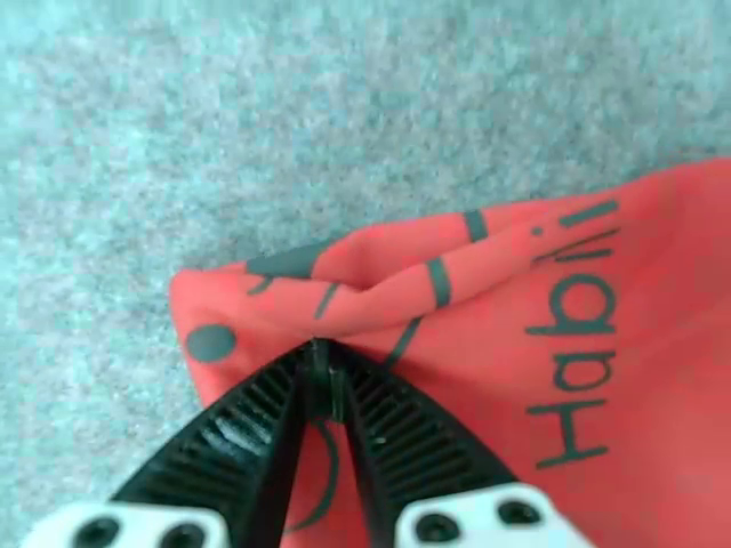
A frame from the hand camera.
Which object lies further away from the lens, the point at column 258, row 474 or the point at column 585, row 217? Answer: point at column 585, row 217
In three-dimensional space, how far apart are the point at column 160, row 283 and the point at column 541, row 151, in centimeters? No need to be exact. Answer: 9
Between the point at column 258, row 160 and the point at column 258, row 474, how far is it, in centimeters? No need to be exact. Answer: 7
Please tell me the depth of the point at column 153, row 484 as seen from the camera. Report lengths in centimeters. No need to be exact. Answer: 8
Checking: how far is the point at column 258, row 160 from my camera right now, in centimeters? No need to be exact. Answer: 12
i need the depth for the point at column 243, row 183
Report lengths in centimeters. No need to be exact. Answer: 12
